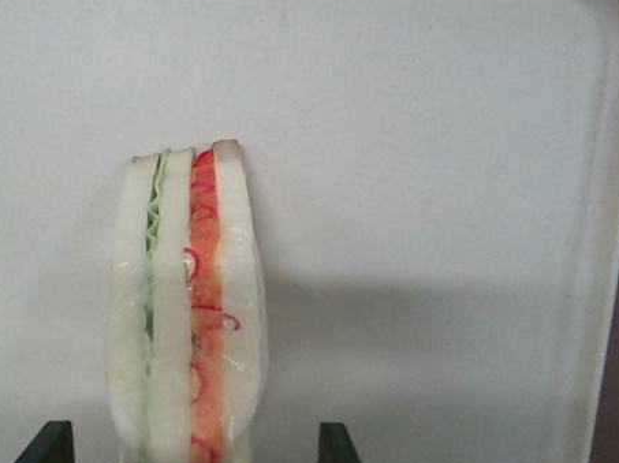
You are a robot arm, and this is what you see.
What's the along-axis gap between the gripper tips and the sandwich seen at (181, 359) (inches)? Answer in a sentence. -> Ignoring sideways offset, the sandwich seen at (181, 359) is ahead of the fingertips along the gripper's pointing direction by 0.2 in.
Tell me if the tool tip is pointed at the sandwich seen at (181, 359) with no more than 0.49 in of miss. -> nope
